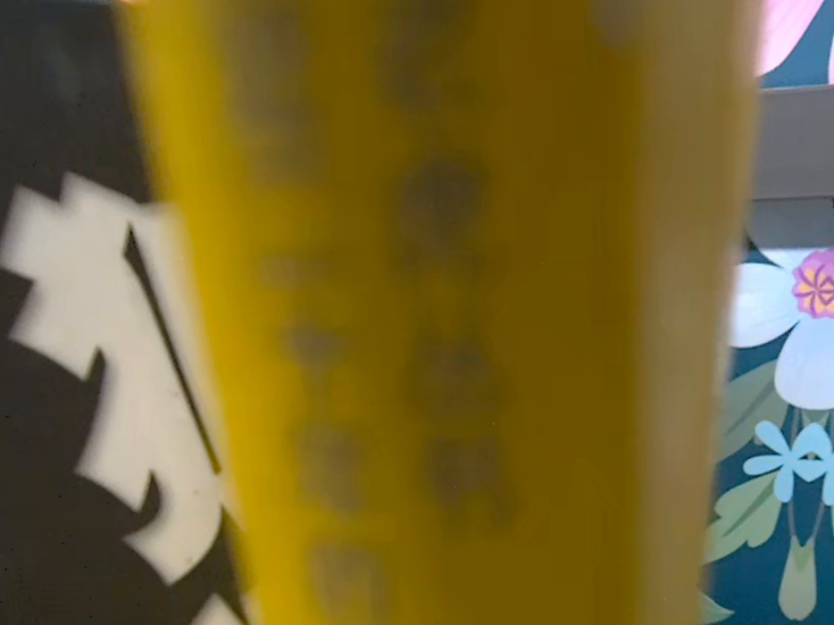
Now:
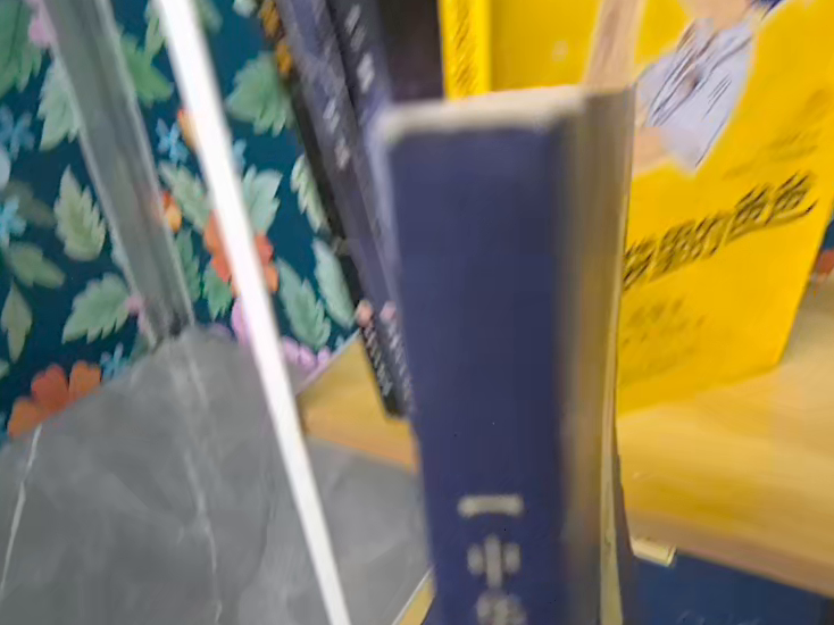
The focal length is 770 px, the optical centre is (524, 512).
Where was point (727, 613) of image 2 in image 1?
out of view
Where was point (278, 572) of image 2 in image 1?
out of view
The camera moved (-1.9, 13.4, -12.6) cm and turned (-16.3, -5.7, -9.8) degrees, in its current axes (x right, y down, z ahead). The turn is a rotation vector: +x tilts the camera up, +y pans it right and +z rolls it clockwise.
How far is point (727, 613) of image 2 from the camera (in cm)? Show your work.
Match in image 1: out of view, so can't triangulate
Depth: about 38.0 cm
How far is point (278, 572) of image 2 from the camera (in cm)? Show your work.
Match in image 1: out of view, so can't triangulate
Depth: about 53.3 cm
